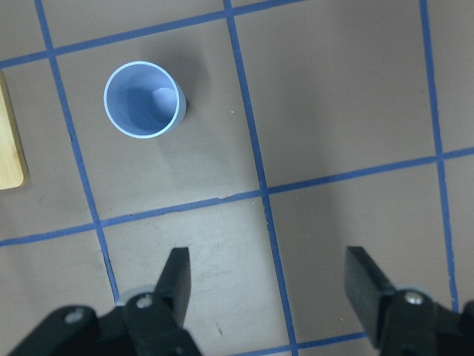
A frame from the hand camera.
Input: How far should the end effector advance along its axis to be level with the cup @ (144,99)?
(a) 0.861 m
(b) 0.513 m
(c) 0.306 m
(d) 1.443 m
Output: c
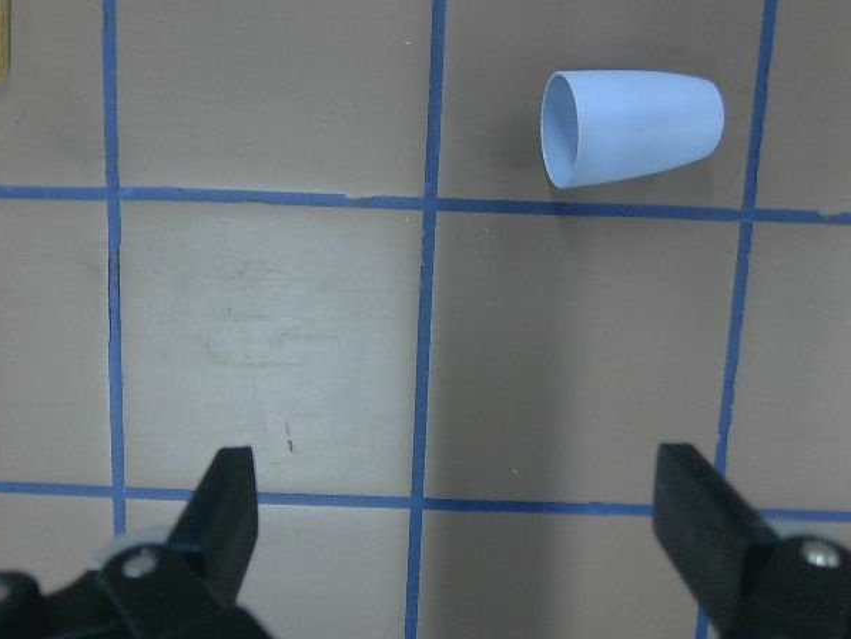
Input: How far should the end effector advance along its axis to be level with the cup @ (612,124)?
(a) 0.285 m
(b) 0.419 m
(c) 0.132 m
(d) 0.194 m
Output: a
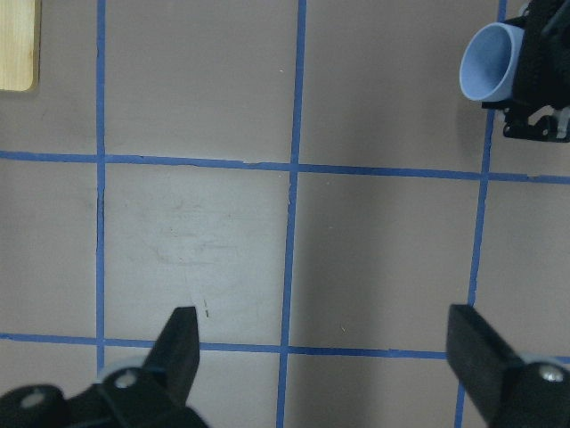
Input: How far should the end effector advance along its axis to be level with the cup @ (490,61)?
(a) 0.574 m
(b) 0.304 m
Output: b
